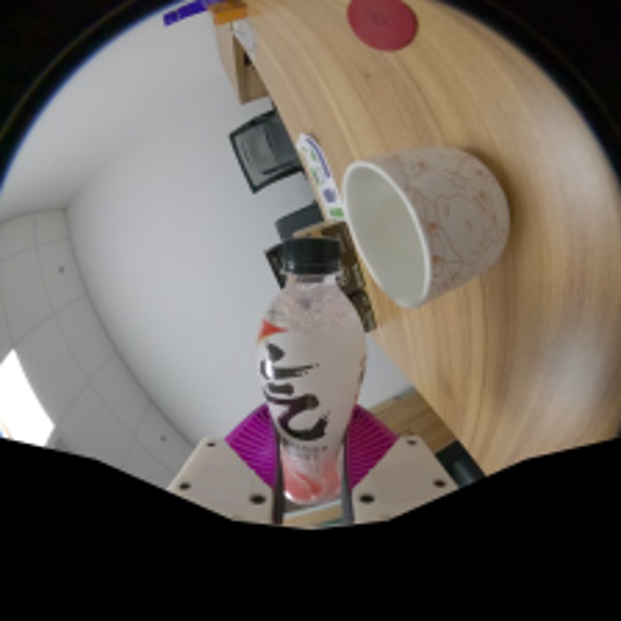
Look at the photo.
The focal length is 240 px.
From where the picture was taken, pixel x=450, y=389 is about 11.3 in away.
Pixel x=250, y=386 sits 78.5 in from the camera.
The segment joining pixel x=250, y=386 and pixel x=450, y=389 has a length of 76.1 in.
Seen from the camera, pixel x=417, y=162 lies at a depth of 3.5 in.
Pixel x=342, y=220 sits 18.0 in from the camera.
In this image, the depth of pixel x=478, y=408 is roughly 8.7 in.
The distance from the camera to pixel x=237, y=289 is 67.2 in.
